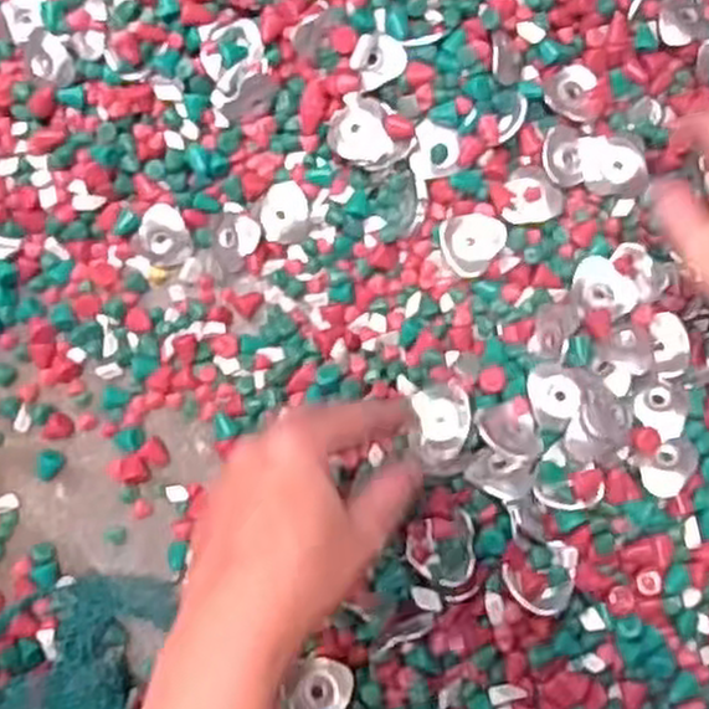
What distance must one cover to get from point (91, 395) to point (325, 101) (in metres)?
0.22

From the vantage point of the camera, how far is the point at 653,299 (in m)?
0.52

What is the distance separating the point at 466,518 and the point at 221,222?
22.8cm

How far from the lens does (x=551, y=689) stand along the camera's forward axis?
51.3 cm

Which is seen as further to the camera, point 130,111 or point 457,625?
point 130,111

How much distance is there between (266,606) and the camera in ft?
1.23

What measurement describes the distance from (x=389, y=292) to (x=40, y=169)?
8.47 inches

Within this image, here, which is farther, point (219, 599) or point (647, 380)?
point (647, 380)

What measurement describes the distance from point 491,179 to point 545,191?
0.105 ft

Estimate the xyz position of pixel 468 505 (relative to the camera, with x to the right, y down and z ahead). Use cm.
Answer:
(5.9, 7.6, 49.9)

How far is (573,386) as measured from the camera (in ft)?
1.64

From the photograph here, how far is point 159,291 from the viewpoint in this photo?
1.939 feet

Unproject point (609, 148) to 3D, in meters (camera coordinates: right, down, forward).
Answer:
(0.147, -0.119, 0.538)

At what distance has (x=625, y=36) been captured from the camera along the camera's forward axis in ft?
1.76

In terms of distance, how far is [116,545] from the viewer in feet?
1.90

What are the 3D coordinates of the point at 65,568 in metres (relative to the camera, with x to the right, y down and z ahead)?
(-0.157, 0.116, 0.579)

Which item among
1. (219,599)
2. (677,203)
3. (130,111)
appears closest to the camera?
(219,599)

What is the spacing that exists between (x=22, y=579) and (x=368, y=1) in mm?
374

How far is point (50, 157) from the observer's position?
57.9cm

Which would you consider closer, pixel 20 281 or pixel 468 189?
pixel 468 189

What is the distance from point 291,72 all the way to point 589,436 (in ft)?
0.86

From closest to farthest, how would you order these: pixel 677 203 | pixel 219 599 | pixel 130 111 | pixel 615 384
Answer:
pixel 219 599, pixel 677 203, pixel 615 384, pixel 130 111

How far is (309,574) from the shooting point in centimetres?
38.5
